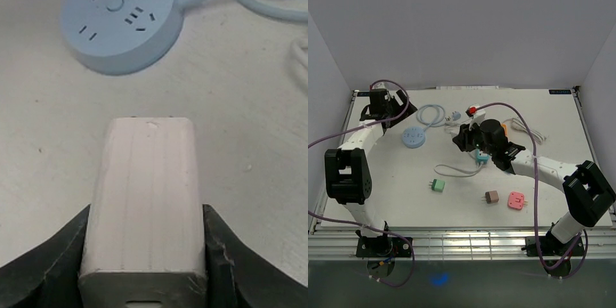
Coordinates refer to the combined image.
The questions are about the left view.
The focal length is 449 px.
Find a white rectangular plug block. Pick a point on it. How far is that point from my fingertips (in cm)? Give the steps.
Where the fingertips would meet: at (151, 215), depth ≈ 14.9 cm
White rectangular plug block: at (144, 216), depth ≈ 10.8 cm
Ahead = object depth - fingertip depth = 10.8 - 14.9 = -4.1 cm
Right of the fingertips ≈ 0.0 cm
Down from the fingertips ≈ -0.4 cm
Straight-line distance = √(ahead² + right² + down²) = √((-4.1)² + 0.0² + (-0.4)²) = 4.1 cm
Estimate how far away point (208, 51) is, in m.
0.36
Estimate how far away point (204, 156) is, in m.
0.33
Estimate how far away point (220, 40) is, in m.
0.36
